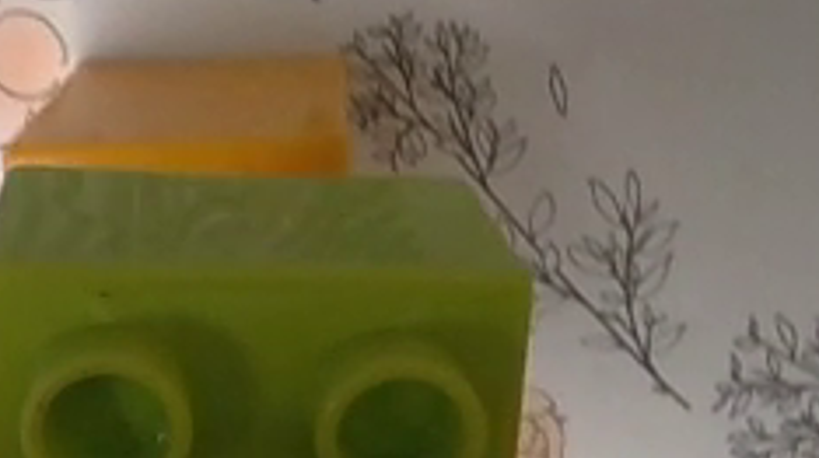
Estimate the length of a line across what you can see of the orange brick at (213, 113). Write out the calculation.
Actual size ≈ 3.2 cm
Opposite edges: (40, 113), (351, 113)
Size in the image = 351 - 40 = 311 px
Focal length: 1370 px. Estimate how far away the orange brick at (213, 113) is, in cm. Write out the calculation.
Depth = focal length * actual size / size in the image = 1370 * 3.2 / 311 = 14.1 cm
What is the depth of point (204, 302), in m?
0.077
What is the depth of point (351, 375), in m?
0.076
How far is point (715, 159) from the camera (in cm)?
15.7
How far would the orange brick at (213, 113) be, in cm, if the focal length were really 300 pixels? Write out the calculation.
Depth = focal length * actual size / size in the image = 300 * 3.2 / 311 = 3.1 cm
